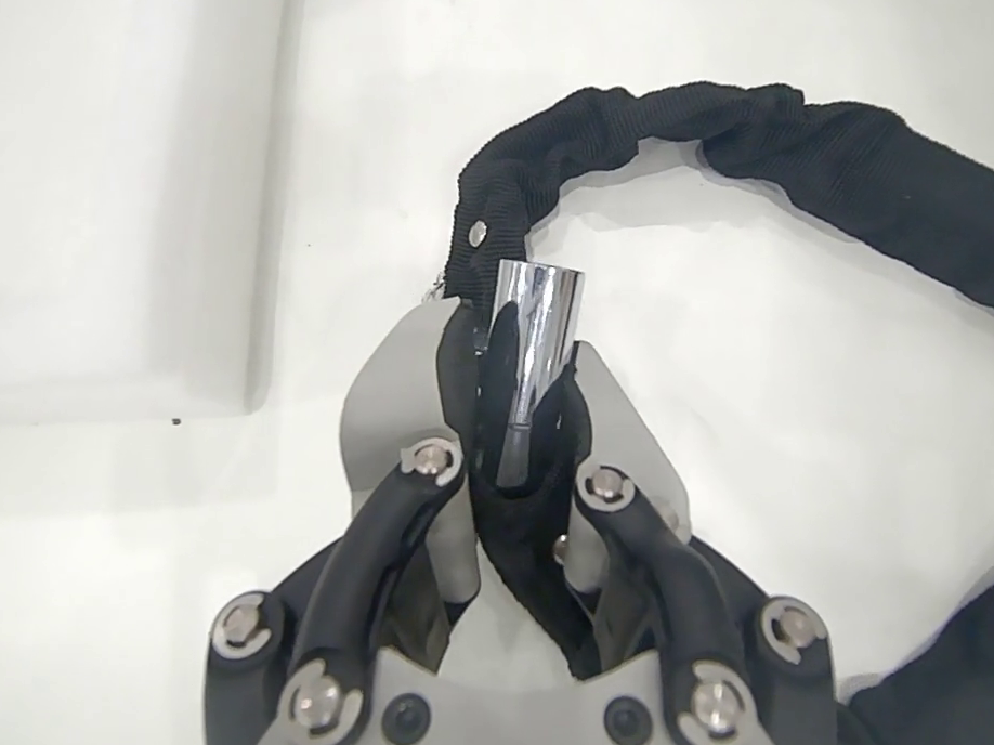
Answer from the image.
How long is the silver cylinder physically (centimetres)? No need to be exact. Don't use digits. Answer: Five centimetres
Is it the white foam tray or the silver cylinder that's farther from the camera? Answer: The white foam tray
